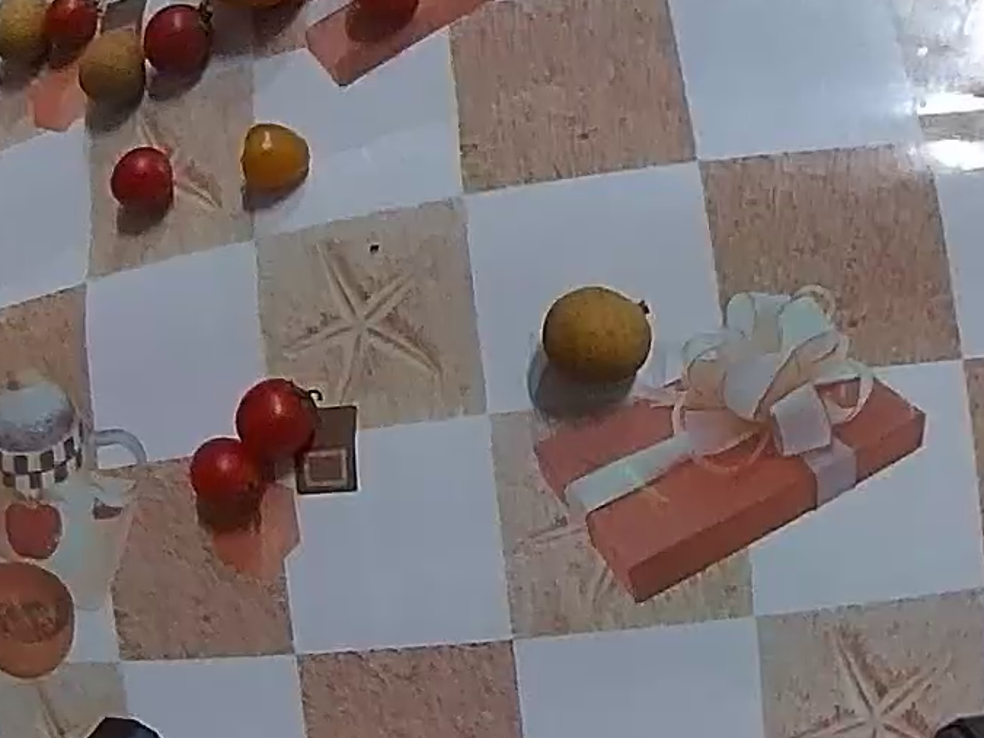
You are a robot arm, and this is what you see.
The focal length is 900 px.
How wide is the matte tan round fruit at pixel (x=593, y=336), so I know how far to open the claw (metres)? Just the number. 0.027
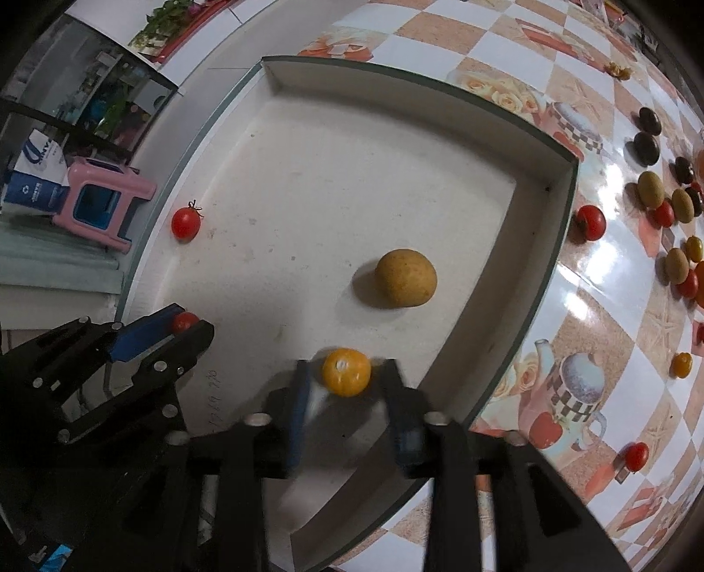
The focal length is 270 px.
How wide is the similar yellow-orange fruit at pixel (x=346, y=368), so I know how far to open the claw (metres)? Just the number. 0.021
